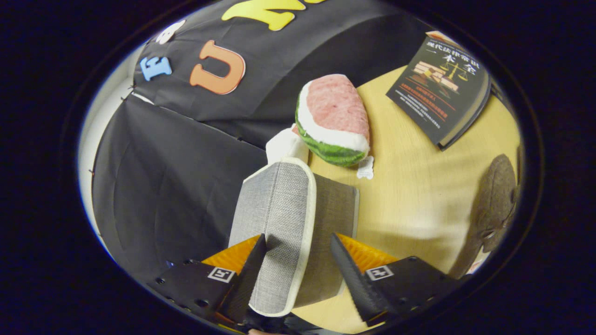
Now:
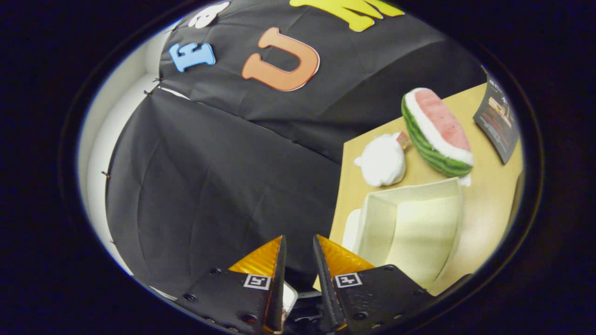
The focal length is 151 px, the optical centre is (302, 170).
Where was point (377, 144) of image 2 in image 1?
[278, 137]
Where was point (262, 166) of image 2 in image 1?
[210, 162]
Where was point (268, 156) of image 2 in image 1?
[215, 153]
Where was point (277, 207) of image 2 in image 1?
[224, 200]
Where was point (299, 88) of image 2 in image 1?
[232, 91]
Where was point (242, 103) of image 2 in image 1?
[194, 106]
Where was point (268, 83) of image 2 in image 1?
[209, 88]
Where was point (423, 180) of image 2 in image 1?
[322, 170]
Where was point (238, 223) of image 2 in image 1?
[192, 214]
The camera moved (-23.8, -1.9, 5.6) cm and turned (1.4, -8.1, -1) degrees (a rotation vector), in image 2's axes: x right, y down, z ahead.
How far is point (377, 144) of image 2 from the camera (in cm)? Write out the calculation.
Match in image 1: (278, 137)
Lens distortion: too large to triangulate
Estimated depth: about 40.8 cm
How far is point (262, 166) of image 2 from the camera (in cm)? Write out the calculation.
Match in image 1: (210, 162)
Lens distortion: too large to triangulate
Estimated depth: about 87.0 cm
